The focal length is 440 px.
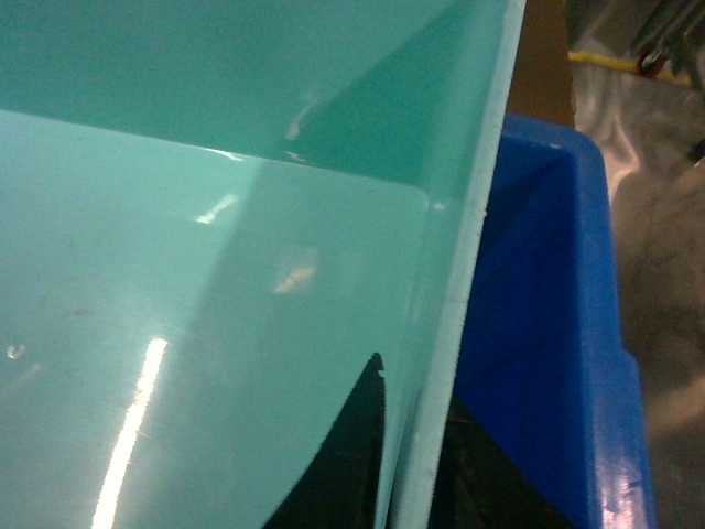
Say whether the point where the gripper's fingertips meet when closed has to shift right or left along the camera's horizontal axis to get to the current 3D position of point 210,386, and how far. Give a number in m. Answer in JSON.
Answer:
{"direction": "left", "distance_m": 0.062}

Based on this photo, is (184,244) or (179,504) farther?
(184,244)

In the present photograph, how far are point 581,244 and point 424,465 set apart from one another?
155mm

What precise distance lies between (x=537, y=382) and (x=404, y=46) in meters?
0.146

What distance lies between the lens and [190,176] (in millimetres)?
192

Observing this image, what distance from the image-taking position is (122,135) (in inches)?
7.79

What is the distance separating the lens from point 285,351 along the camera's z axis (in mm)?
167

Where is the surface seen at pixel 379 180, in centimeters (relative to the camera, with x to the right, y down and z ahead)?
(1.0, -4.1, 19.3)

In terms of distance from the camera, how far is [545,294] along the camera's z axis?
0.204m

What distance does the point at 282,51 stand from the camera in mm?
150

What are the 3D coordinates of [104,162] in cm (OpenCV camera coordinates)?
(-11.1, -4.9, 19.3)

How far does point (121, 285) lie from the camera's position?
174 mm

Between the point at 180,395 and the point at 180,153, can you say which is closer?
the point at 180,395

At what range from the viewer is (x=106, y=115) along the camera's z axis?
0.630ft

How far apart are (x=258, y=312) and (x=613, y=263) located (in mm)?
150

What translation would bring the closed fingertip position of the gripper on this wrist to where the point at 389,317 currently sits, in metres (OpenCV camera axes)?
(0.004, -0.006, 0.071)

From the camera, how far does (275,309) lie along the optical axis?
17.3cm

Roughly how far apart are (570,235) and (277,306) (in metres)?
0.134

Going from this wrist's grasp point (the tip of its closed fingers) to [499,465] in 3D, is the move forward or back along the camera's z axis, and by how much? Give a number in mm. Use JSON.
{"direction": "back", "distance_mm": 33}

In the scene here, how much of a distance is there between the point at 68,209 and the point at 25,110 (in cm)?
5.5

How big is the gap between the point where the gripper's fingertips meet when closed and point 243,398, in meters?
0.080

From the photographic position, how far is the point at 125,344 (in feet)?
0.544

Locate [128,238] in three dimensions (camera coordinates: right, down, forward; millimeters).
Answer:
(-94, -15, 182)

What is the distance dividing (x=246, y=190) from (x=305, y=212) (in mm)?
28

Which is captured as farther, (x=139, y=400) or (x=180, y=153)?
(x=180, y=153)
